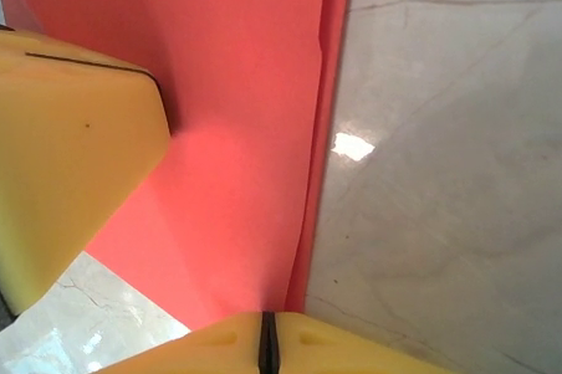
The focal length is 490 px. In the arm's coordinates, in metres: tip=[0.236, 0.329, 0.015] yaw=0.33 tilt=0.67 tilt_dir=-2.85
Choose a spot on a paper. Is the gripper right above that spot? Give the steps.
Paper: at (207, 39)
Spot straight below the gripper: (284, 321)
Gap right in the picture ≈ -0.015 m
Gap up in the picture ≈ 0.054 m
Picture right, in the arm's axes = (cos(yaw), sin(yaw)) = (cos(0.33), sin(0.33)) = (0.946, 0.324)
Picture up, in the arm's axes = (-sin(yaw), cos(yaw)) = (-0.324, 0.946)
Move = gap right * picture right + gap up * picture up = -0.015 * (0.946, 0.324) + 0.054 * (-0.324, 0.946) = (-0.032, 0.046) m
Goal = tip + move = (0.236, 0.329) + (-0.032, 0.046) = (0.204, 0.375) m
Distance to move = sqrt((-0.032)^2 + 0.046^2) = 0.056 m
Lined up (within 0.02 m)? 0.056 >= 0.02, so no
